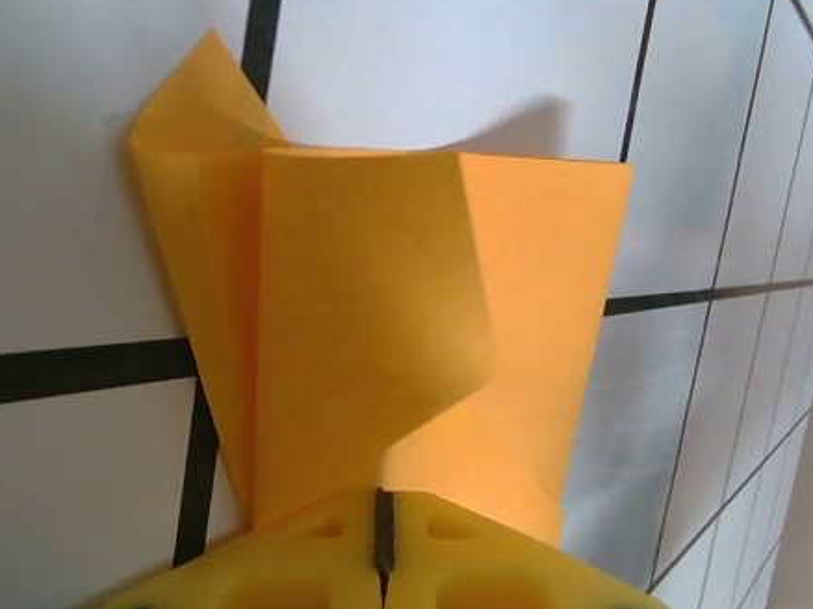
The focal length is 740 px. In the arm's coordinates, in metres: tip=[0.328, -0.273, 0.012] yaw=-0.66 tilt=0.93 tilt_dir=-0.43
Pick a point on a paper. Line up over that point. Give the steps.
Paper: at (390, 310)
Spot straight below the gripper: (353, 513)
Error right in the image ≈ -0.004 m
Error up in the image ≈ 0.031 m
Image right, in the arm's axes = (cos(yaw), sin(yaw)) = (cos(-0.66), sin(-0.66)) = (0.790, -0.613)
Image up, in the arm's axes = (-sin(yaw), cos(yaw)) = (0.613, 0.790)
Move = error right × image right + error up × image up = -0.004 × (0.790, -0.613) + 0.031 × (0.613, 0.790) = (0.016, 0.027) m
Target = tip + move = (0.328, -0.273) + (0.016, 0.027) = (0.344, -0.246) m
Distance to move = √(0.016² + 0.027²) = 0.031 m
Lined up before moving (within 0.02 m)? 0.031 ≥ 0.02, so no
